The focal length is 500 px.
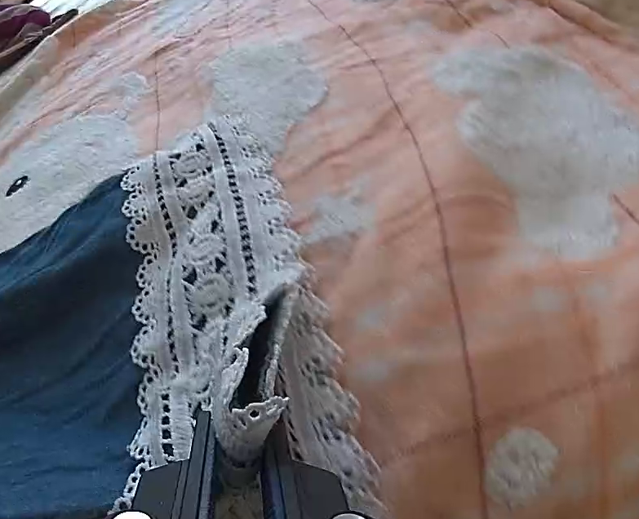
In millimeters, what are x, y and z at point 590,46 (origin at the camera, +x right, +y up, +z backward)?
(150, 116, -226)

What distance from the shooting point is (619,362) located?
0.425 feet

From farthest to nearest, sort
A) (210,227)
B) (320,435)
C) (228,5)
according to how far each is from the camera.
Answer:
1. (228,5)
2. (210,227)
3. (320,435)

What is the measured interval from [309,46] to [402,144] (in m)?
0.164

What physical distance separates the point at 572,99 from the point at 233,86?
23.1 cm

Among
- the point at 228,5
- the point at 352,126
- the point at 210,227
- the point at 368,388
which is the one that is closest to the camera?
the point at 368,388

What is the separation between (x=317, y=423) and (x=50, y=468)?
0.343ft

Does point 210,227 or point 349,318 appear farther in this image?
point 210,227

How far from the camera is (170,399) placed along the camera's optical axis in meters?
0.151

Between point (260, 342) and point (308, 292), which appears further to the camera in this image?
point (308, 292)

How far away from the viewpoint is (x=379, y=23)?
328 millimetres

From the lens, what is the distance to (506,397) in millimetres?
135

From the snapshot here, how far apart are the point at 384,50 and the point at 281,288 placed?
20.7cm

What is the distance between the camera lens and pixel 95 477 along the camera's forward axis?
0.144 meters

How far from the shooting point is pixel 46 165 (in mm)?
394

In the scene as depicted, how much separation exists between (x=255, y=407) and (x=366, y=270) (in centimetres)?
8.3

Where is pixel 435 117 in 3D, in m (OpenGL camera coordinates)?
(0.054, 0.065, -0.221)

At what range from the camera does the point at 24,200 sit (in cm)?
36.2

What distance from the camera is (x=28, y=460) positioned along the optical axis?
0.159m

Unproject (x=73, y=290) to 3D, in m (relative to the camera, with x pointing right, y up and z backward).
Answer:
(-0.110, -0.012, -0.207)

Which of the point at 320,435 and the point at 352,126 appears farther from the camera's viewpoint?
the point at 352,126

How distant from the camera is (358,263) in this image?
0.183 metres

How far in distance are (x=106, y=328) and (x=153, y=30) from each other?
473 millimetres
